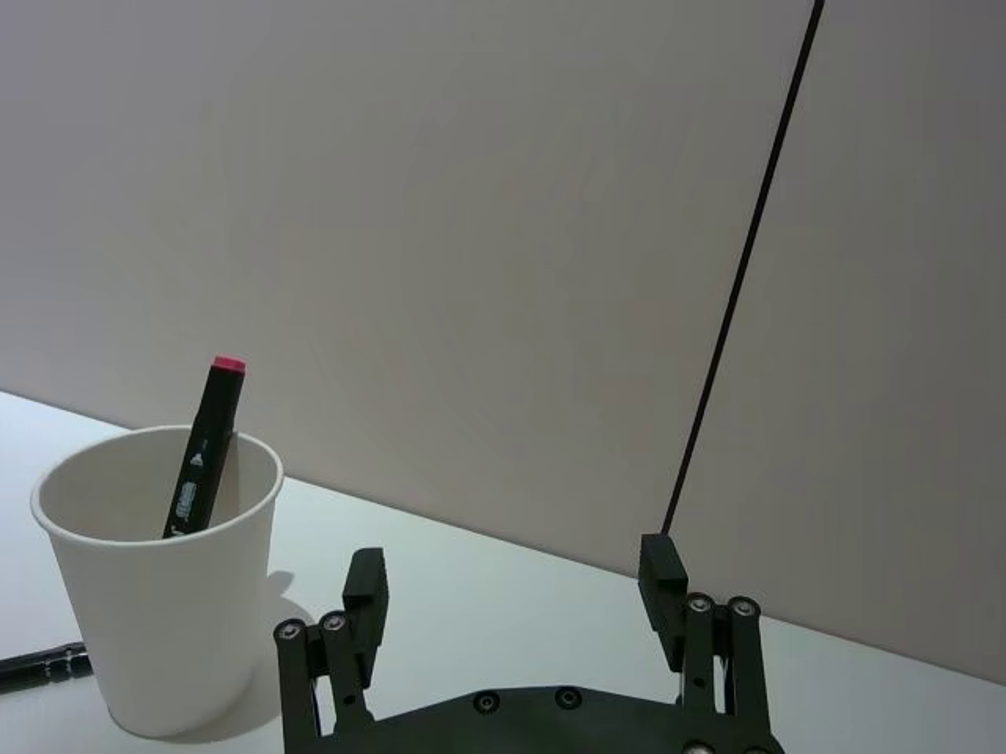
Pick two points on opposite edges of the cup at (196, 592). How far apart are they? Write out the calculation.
Real span ≈ 13.5 cm
Opposite edges: (135, 430), (236, 699)
Span in the image = √((236 - 135)² + (699 - 430)²) = 287 px
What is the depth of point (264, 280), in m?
0.416
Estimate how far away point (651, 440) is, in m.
0.375
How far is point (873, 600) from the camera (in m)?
0.370
